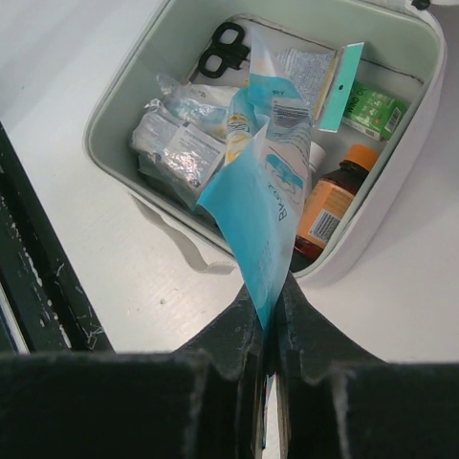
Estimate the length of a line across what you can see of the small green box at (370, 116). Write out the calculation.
Physical span ≈ 3.7 cm
Endpoints: (363, 133), (381, 92)
Apparent span = √((381 - 363)² + (133 - 92)²) = 45 px
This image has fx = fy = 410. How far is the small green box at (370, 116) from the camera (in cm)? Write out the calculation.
Distance = focal length · physical span / apparent span = 410 · 3.7 / 45 = 33.7 cm
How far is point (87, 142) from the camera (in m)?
0.356
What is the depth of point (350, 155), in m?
0.329
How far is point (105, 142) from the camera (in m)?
0.371
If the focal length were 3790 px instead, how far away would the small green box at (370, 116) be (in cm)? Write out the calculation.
Distance = focal length · physical span / apparent span = 3790 · 3.7 / 45 = 311.6 cm
